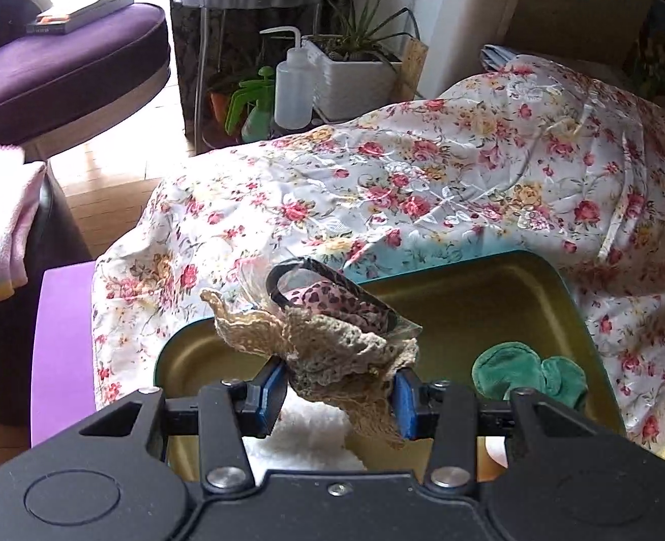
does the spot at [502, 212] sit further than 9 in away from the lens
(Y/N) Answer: Y.
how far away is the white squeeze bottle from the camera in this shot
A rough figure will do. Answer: 21 in.
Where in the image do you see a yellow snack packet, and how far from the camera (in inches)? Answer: I can't tell, because I don't see any yellow snack packet.
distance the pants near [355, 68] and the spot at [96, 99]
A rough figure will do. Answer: I'd need a view that shows the pants, and this one doesn't.
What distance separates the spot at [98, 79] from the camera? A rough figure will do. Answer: 20 in.
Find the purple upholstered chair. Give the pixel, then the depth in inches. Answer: [48, 66], 17 in
